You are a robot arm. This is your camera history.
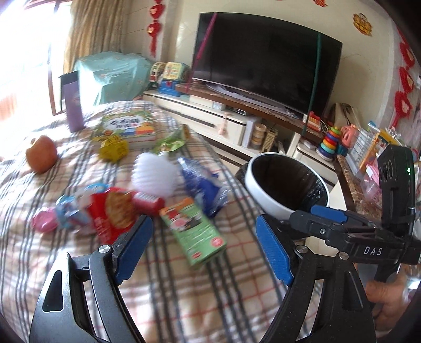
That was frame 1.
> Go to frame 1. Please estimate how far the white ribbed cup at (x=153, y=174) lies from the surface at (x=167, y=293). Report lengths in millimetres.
Straight line: 148 mm.
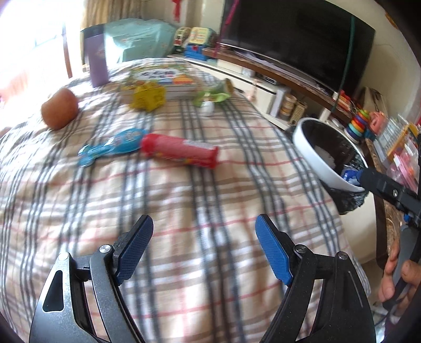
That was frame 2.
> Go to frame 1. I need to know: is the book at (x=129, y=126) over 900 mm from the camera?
no
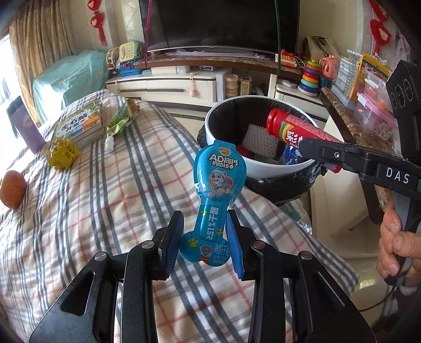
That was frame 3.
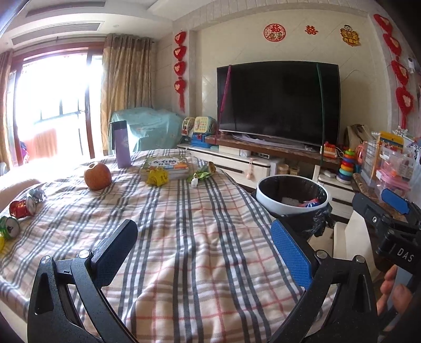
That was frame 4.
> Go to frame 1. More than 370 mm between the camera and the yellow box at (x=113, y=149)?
no
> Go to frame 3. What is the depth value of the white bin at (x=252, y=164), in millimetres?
Looks like 186 mm.
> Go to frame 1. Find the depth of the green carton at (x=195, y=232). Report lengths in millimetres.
Looks like 184 mm.
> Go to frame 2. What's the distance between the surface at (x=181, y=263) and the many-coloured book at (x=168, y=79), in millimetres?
Best guess: 353 mm.
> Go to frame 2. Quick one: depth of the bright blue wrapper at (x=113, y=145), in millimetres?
I'd estimate 190 mm.
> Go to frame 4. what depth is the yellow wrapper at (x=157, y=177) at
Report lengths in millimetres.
It's roughly 448 mm from the lens.
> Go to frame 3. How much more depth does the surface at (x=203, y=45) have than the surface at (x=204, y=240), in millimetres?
I'd say 844 mm.
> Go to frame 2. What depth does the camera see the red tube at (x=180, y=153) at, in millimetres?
I'd estimate 175 mm.
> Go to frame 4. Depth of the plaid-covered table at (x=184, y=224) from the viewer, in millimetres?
The plaid-covered table at (x=184, y=224) sits about 299 mm away.
